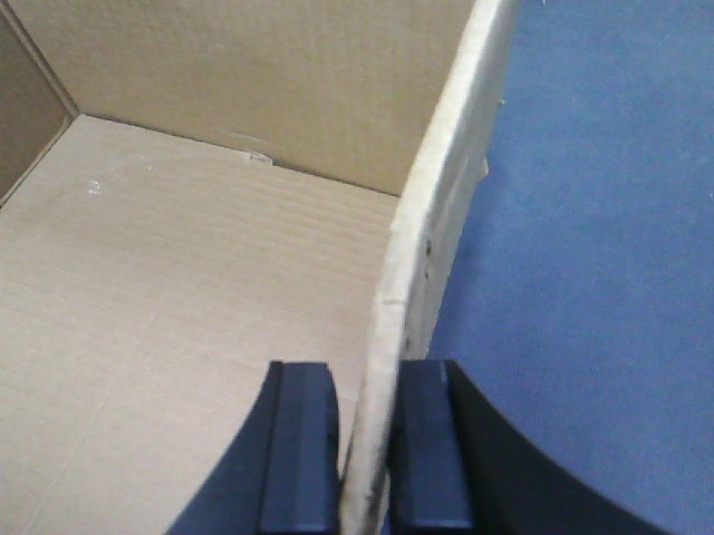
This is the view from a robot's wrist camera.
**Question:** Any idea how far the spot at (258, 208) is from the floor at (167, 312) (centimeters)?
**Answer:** approx. 8.2 cm

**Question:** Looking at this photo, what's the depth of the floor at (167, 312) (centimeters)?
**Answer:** approx. 29.8 cm

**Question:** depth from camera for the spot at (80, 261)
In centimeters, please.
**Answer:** approx. 33.0 cm

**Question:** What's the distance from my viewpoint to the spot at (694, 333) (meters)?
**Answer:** approx. 0.464 m

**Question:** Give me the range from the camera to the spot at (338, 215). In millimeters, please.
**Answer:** approx. 341 mm

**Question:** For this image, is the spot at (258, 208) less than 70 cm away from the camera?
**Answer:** yes

